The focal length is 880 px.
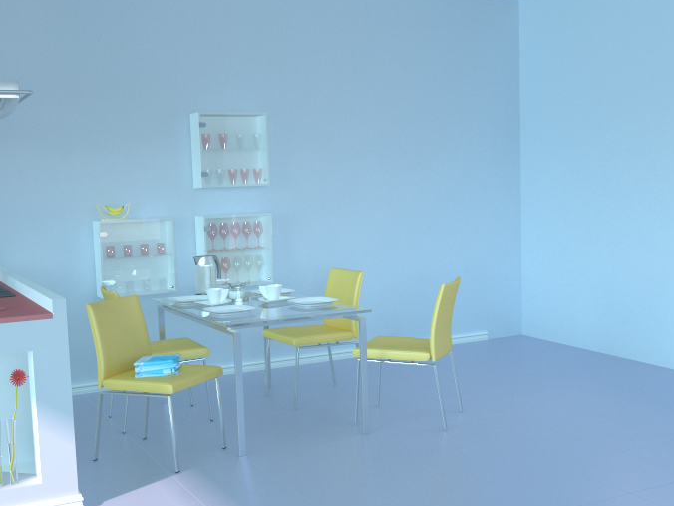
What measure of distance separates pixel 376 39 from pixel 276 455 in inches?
126

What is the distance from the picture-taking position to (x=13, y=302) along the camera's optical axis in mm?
3548

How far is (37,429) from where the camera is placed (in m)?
3.19

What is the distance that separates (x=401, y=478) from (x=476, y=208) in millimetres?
3278

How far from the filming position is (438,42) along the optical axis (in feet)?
20.5

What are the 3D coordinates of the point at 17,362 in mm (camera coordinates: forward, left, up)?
(3464, 1265, -434)

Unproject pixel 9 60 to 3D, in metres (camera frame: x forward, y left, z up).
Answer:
(4.92, 1.82, 1.07)

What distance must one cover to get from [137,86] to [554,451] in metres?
3.17

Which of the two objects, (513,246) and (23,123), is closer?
(23,123)

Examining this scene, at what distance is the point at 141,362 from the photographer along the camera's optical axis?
383 cm

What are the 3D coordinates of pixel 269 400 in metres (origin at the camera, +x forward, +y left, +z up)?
(4.89, 0.38, -0.82)

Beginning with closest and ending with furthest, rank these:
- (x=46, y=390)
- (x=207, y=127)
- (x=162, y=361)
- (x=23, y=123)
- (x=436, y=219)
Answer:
(x=46, y=390), (x=162, y=361), (x=23, y=123), (x=207, y=127), (x=436, y=219)

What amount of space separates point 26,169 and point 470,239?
312 cm

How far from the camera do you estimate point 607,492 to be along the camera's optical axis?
10.9 ft

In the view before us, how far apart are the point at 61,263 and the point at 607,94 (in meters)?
3.58

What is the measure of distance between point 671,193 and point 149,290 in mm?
3158

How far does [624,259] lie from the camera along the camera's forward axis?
18.7 feet

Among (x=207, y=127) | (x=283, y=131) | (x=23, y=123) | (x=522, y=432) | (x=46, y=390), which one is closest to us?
(x=46, y=390)

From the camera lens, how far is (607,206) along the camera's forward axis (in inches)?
229

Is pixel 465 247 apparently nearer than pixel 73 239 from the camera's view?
No

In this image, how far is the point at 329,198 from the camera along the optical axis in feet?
19.4

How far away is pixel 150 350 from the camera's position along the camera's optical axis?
13.5 feet

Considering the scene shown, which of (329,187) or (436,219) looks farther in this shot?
(436,219)
